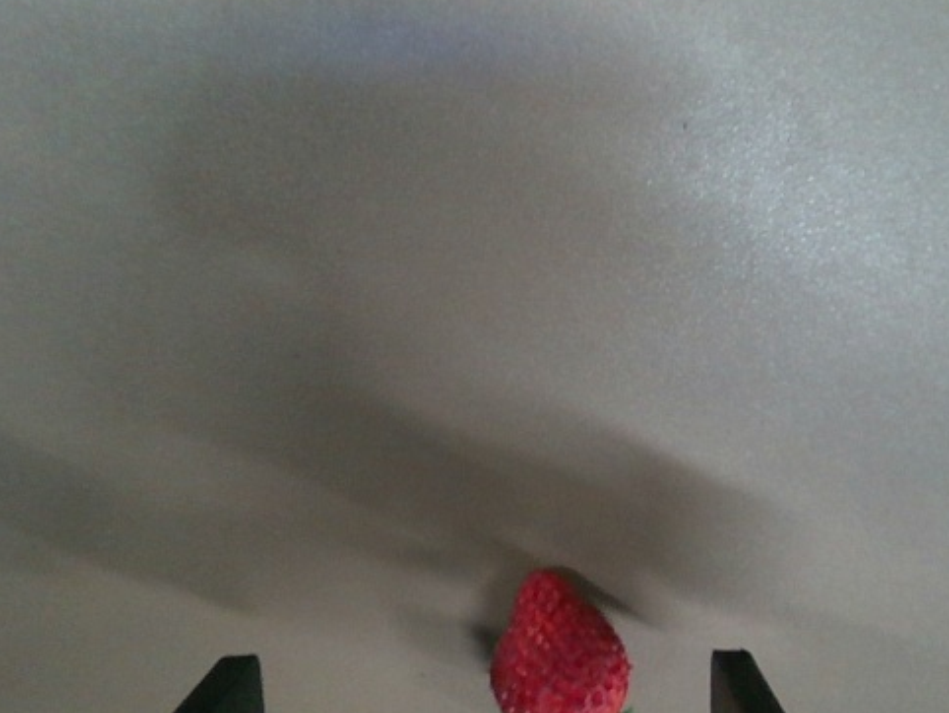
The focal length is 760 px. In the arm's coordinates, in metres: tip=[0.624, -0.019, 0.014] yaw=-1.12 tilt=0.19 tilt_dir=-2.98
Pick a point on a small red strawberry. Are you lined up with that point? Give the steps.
Small red strawberry: pixel (562, 664)
Spot straight below the gripper: (490, 650)
Error right in the image ≈ 0.016 m
Error up in the image ≈ 0.001 m
Image right, in the arm's axes = (cos(yaw), sin(yaw)) = (cos(-1.12), sin(-1.12)) = (0.436, -0.900)
Image up, in the arm's axes = (-sin(yaw), cos(yaw)) = (0.900, 0.436)
Move = error right × image right + error up × image up = 0.016 × (0.436, -0.900) + 0.001 × (0.900, 0.436) = (0.008, -0.014) m
New position = tip + move = (0.624, -0.019) + (0.008, -0.014) = (0.632, -0.033) m
Distance to move = √(0.008² + (-0.014)²) = 0.016 m
Lined up (within 0.02 m)? 0.016 < 0.02, so yes
